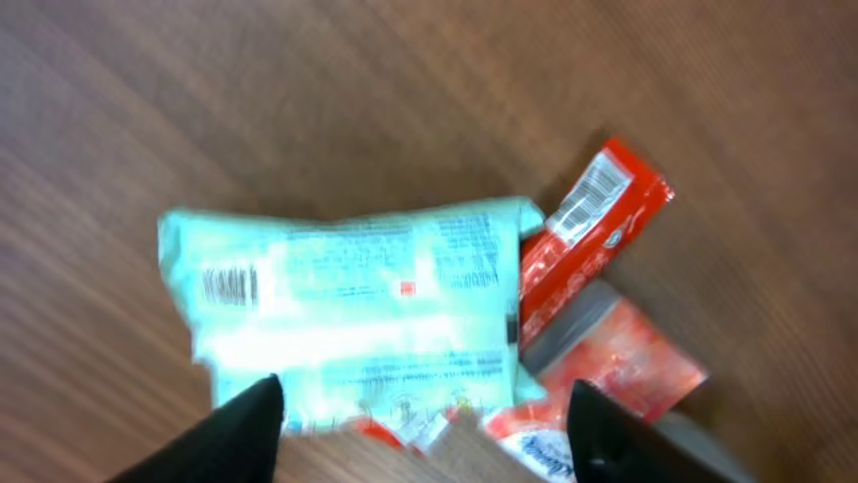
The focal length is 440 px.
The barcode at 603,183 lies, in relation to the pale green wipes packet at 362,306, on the right side of it in the image.
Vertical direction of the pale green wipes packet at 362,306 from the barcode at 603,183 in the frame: down
